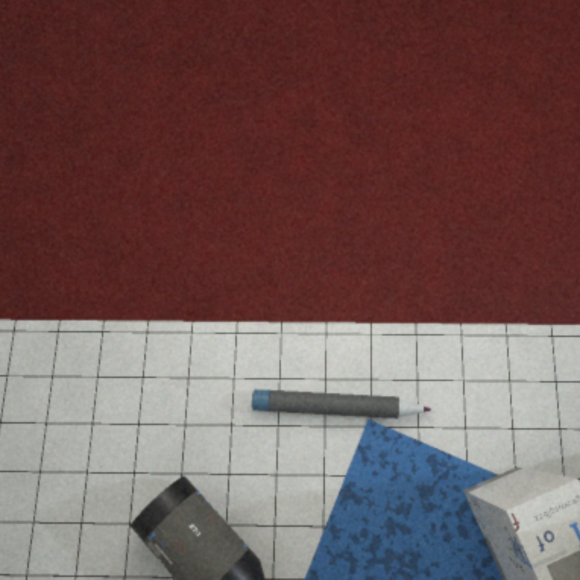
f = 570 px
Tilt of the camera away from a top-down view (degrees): 15
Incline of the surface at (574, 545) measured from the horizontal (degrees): 0
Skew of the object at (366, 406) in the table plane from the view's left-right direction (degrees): 4
